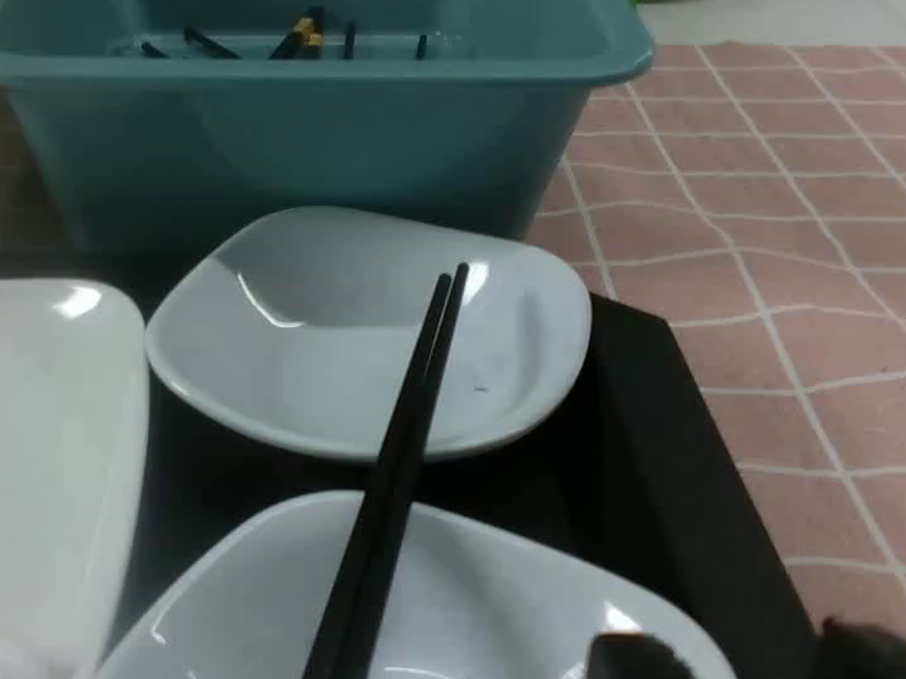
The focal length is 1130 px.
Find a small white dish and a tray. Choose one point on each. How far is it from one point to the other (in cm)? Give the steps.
Small white dish: at (283, 328), depth ~ 39.4 cm
Tray: at (618, 485), depth ~ 31.6 cm
Difference in the image plane ~ 10.8 cm
Depth difference = 39.4 - 31.6 = 7.8 cm
Distance = sqrt(difference in the image plane**2 + depth difference**2) = sqrt(10.8**2 + 7.8**2) = 13.3 cm
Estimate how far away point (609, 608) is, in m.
0.274
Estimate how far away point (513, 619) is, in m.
0.283
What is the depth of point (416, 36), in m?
0.620
